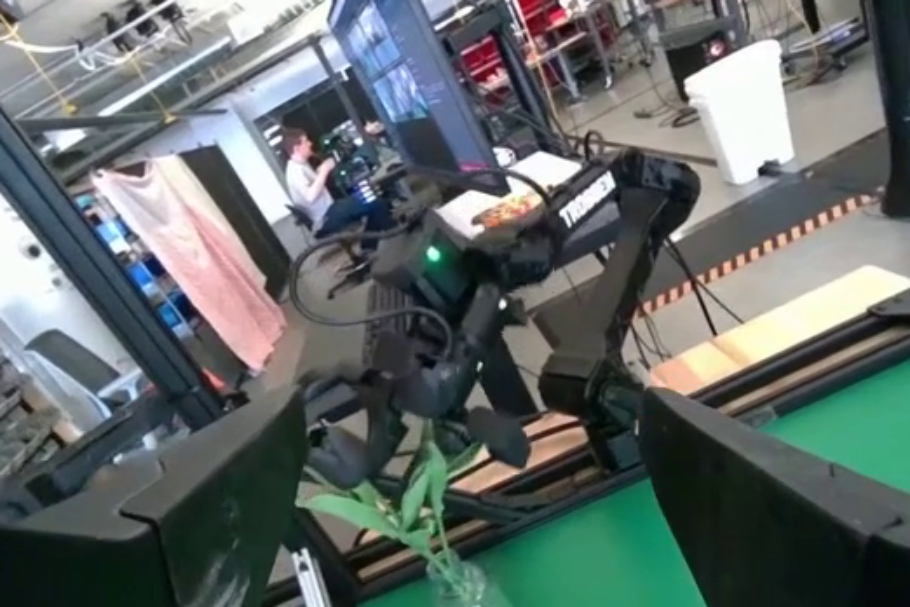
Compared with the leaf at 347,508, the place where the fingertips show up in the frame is higher.
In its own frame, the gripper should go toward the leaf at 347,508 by 6.8 centimetres left and 22.8 centimetres down.
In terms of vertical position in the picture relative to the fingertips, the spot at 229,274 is further up.
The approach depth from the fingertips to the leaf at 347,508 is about 25.1 centimetres.
